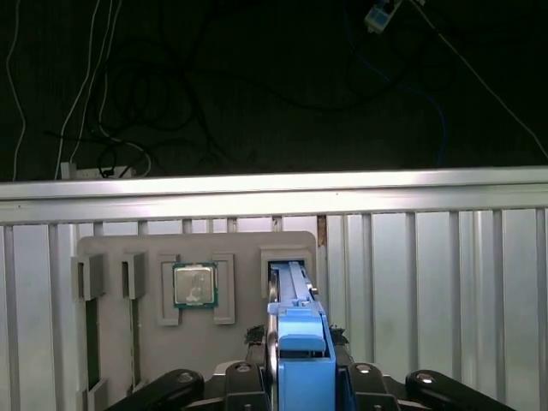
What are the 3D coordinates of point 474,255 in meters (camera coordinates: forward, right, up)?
(0.305, 0.182, -0.042)

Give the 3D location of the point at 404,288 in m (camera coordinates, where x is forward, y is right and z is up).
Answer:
(0.305, 0.118, -0.071)

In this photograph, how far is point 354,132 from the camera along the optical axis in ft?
3.781

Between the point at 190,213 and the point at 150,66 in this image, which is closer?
the point at 190,213

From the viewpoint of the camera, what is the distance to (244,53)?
113.5 centimetres

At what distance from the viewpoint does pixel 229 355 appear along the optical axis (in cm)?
29.2

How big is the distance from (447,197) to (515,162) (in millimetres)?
1115

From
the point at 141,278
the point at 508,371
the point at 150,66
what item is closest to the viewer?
the point at 141,278

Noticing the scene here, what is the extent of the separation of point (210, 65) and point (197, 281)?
102.4 cm

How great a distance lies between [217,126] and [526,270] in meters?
0.990

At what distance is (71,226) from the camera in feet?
0.979

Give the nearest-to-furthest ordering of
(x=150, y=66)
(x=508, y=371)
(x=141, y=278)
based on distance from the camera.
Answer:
(x=141, y=278), (x=508, y=371), (x=150, y=66)

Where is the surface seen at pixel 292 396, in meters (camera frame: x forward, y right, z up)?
(0.118, 0.006, -0.065)

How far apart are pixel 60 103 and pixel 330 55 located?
932 mm

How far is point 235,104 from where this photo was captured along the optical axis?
3.732ft

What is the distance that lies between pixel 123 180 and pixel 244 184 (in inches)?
4.23

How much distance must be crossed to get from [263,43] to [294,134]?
0.324m

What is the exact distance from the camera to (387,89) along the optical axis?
1153 millimetres

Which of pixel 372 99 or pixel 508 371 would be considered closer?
pixel 508 371

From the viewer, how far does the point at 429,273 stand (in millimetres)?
305

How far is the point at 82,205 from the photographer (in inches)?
11.78

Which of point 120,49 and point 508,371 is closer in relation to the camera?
point 508,371

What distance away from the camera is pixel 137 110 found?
1.135 meters
